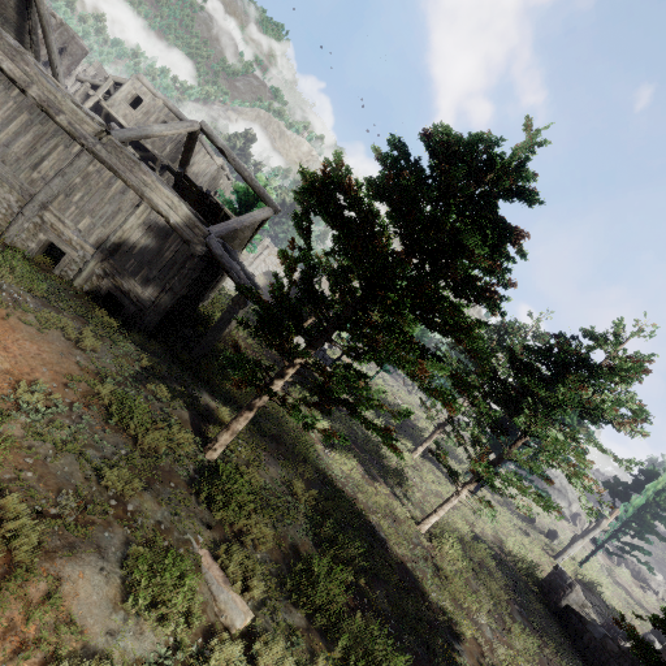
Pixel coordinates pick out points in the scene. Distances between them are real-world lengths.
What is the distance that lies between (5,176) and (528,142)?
602 inches

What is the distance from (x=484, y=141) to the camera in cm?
973

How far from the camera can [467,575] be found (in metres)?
15.5

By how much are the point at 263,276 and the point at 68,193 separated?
173 feet

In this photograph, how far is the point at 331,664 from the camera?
7.39 m

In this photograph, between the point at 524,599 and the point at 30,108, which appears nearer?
the point at 30,108

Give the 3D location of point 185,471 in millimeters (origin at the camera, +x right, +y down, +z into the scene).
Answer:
(-3283, 3076, 9171)

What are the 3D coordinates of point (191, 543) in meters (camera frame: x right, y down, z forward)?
(-2.58, 3.84, 7.54)

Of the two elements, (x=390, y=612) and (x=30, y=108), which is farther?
(x=30, y=108)

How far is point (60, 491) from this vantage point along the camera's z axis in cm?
644

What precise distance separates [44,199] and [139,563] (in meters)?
12.2

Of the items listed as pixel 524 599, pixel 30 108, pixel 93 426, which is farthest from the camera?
pixel 524 599

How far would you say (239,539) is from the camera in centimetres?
850

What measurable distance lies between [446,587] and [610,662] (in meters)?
8.60

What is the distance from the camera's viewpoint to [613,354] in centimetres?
1617

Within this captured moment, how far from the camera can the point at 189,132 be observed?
1764cm

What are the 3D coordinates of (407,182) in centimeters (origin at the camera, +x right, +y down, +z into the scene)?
(147, -296, 824)

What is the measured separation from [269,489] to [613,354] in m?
13.9

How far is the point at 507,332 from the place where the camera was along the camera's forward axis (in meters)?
26.1

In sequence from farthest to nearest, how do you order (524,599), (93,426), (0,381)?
(524,599) → (93,426) → (0,381)

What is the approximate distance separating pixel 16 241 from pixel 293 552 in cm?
1277

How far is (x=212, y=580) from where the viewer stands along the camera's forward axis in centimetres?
716

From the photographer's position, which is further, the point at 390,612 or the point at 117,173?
the point at 117,173
